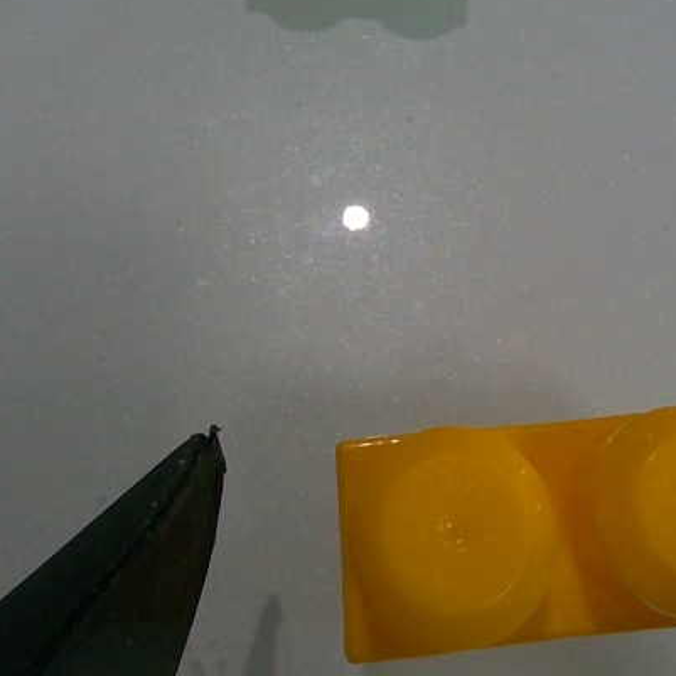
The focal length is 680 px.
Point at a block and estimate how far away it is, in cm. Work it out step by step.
Pixel: (649, 520)
Edge pixels: (551, 423), (576, 634)
Size in pixels = sqrt((576 - 551)^2 + (634 - 423)^2) = 212 px
Real size ≈ 2.8 cm
Distance from the camera = focal length * real size / size in pixels = 680 * 2.8 / 212 = 9.0 cm
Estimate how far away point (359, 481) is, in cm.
8.6
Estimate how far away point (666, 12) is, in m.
0.199
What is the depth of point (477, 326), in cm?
15.8
